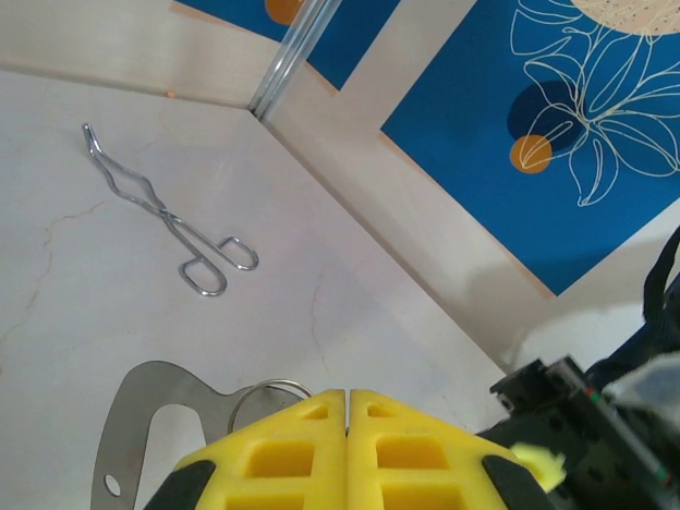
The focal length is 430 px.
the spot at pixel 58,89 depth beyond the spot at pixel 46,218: 14 cm
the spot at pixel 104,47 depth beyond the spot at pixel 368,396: 49 cm
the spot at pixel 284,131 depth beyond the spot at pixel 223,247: 40 cm
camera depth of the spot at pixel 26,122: 43 cm
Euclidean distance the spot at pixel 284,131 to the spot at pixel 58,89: 44 cm
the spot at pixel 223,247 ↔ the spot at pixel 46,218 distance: 17 cm
